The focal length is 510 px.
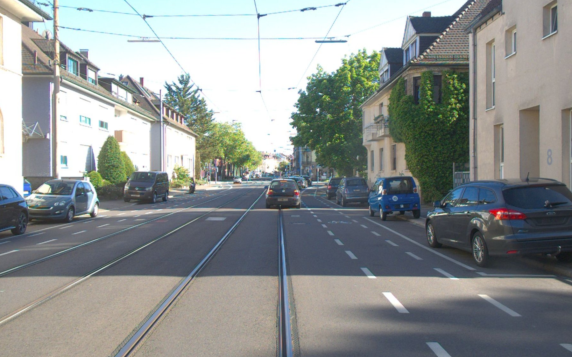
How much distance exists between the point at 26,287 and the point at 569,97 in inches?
481

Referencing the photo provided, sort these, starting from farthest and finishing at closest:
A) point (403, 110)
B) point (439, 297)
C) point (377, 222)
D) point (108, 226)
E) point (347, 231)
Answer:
point (403, 110), point (377, 222), point (108, 226), point (347, 231), point (439, 297)

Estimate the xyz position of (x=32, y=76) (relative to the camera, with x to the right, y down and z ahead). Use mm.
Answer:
(-14338, -5519, 29199)

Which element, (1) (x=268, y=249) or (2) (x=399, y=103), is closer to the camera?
(1) (x=268, y=249)

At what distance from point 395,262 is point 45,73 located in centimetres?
2627

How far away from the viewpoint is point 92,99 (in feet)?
119

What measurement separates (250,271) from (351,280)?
1.72 metres

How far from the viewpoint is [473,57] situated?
1811cm

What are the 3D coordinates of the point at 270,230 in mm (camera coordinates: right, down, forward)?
(-454, 1438, 14790)

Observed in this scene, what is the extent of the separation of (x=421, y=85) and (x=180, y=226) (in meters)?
15.5

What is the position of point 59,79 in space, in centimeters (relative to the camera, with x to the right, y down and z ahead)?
(-1158, -482, 2633)

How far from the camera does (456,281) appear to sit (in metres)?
7.80

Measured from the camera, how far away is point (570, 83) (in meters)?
12.4

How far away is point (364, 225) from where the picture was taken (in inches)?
651

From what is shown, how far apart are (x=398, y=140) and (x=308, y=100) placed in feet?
61.9

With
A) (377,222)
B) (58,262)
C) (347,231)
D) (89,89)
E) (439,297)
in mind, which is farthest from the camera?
(89,89)

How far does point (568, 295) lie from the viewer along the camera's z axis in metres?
6.91

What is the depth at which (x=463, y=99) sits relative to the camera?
25931mm

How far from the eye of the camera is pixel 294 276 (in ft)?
26.4

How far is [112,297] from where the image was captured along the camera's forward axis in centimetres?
662

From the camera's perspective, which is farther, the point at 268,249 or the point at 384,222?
the point at 384,222

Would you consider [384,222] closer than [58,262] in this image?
No

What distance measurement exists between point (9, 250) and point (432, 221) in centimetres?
966
